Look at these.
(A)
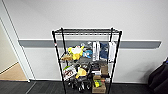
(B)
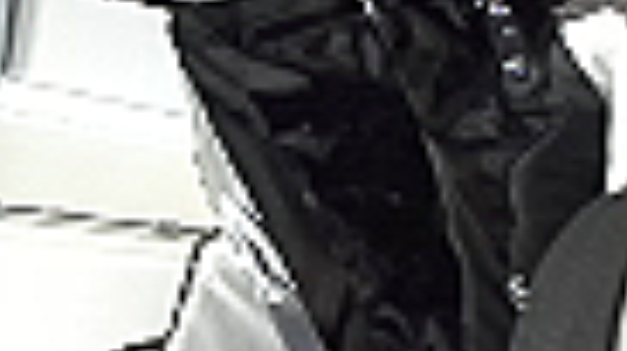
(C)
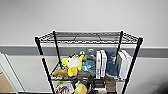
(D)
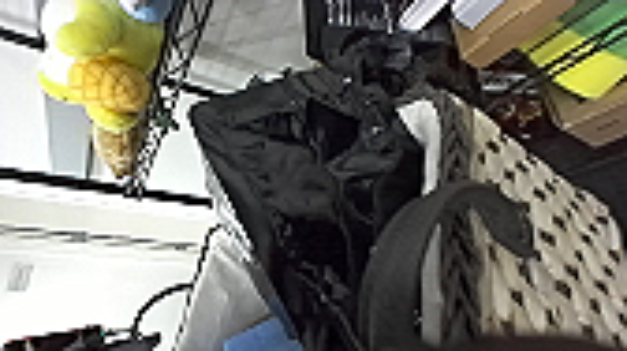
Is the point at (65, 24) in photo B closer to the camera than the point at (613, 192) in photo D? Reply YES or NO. NO
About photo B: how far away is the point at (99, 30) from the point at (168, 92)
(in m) about 0.27 meters
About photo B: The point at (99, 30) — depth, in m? about 1.64 meters
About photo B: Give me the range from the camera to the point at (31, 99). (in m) about 1.83 meters
